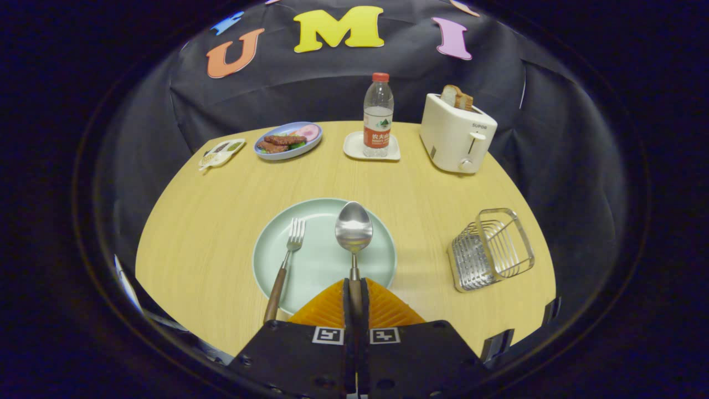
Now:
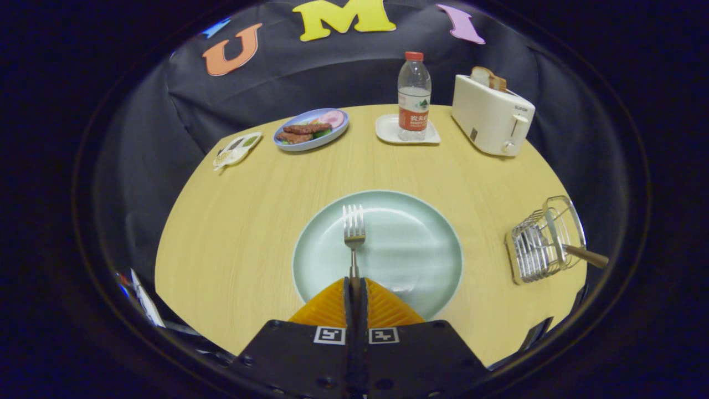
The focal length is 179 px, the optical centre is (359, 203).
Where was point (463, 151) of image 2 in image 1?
[421, 167]
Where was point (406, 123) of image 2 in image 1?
[368, 141]
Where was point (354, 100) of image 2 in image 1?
[333, 115]
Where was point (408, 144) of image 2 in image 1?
[370, 160]
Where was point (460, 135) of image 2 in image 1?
[422, 152]
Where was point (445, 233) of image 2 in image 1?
[385, 241]
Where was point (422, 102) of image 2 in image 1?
[383, 122]
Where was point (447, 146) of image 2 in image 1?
[406, 163]
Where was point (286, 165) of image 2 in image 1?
[262, 172]
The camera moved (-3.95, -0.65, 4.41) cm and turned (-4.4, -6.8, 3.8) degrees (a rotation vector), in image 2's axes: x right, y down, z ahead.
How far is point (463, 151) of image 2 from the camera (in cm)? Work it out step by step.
Match in image 1: (421, 167)
Lens distortion: too large to triangulate
Depth ≈ 32.8 cm
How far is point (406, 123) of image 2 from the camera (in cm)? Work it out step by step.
Match in image 1: (368, 141)
Lens distortion: too large to triangulate
Depth ≈ 31.8 cm
